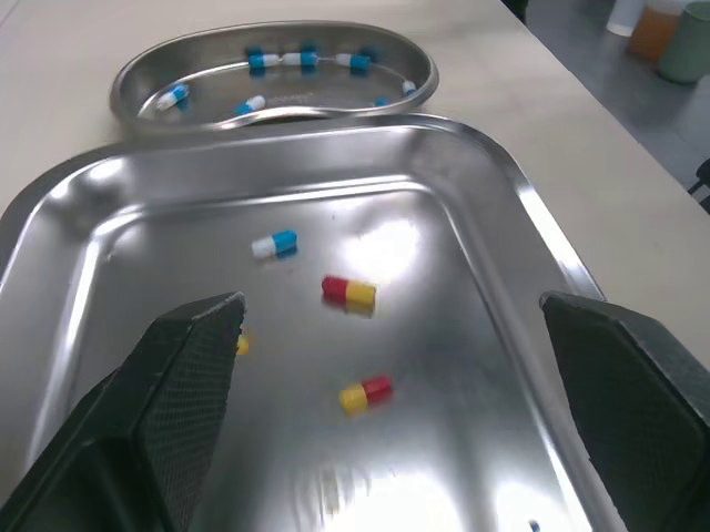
depth of the spot at pixel (109,167)
Give it in mm. Reply in plain English.
About 190 mm from the camera.
the depth at the spot at pixel (152,226) in mm? Reply in plain English.
It's 194 mm away.
How far are the spot at pixel (429,222) and the spot at pixel (105,273) from each other in mm? Reply in plain English.
Around 139 mm, point to point.
Tell me the distance from the viewpoint to the spot at pixel (436,280). Give it in mm. Reply in plain English.
Roughly 174 mm.
Estimate the distance from the camera to the spot at pixel (590,245). Give it in mm. Reply in plain English.
Estimated at 181 mm.
What depth does the camera see the spot at pixel (429,222) at in mm? Reply in plain English.
I'd estimate 194 mm.
